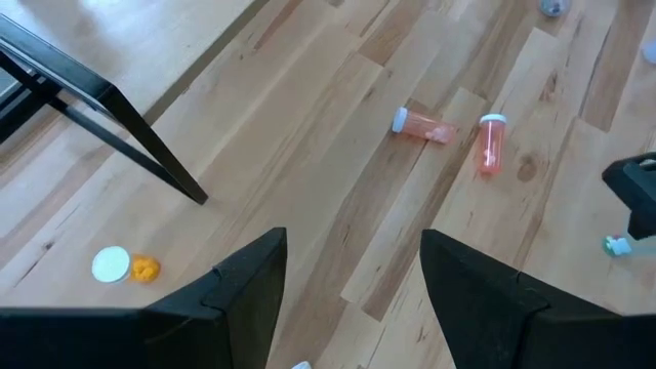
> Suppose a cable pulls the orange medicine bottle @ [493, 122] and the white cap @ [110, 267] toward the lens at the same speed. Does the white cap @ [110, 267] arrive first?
yes
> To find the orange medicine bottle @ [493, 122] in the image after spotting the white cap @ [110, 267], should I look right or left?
right
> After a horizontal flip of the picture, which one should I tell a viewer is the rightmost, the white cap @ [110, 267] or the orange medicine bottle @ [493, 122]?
the white cap
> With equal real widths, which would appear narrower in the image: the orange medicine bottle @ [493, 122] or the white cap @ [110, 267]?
the orange medicine bottle
